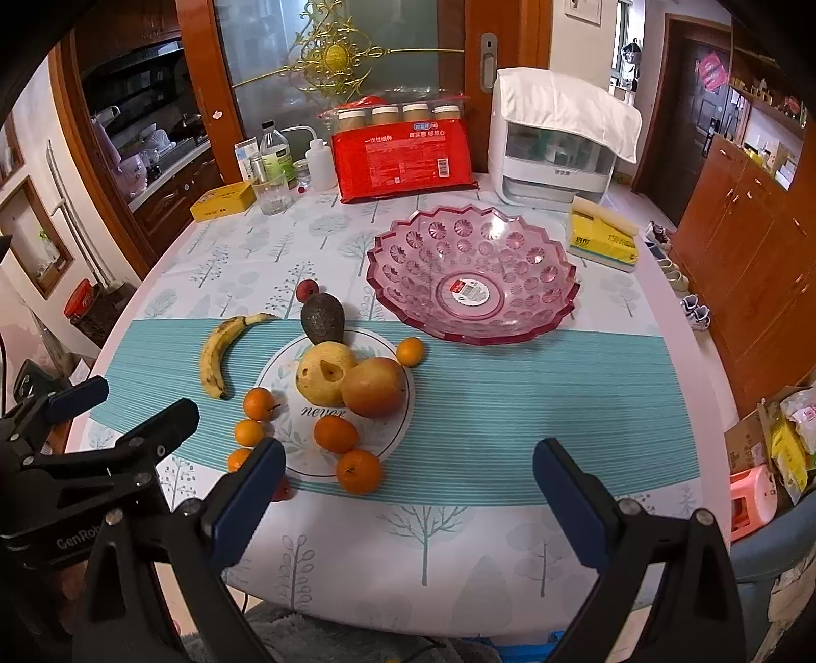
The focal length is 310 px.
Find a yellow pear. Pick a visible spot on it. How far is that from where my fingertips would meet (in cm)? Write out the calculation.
Where the fingertips would meet: at (411, 436), depth ≈ 12.9 cm
Yellow pear: at (325, 377), depth ≈ 31.6 cm
Forward = object depth − fingertip depth = 31.6 − 12.9 = 18.7 cm
Right of the fingertips ≈ -8.9 cm
Down from the fingertips ≈ -0.9 cm
Distance = √(forward² + right² + down²) = √(18.7² + (-8.9)² + (-0.9)²) = 20.7 cm
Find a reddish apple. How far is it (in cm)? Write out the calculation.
Pixel: (373, 387)
Edges: (339, 387), (405, 387)
Apparent size = 405 − 339 = 66 px
Actual size ≈ 6.5 cm
Distance = focal length × actual size / apparent size = 310 × 6.5 / 66 = 30.5 cm
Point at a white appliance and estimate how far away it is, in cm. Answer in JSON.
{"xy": [555, 148], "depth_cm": 46.0}
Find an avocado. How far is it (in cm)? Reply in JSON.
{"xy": [322, 316], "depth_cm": 36.6}
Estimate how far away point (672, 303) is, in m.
0.419
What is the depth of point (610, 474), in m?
0.280
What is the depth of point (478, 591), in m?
0.228
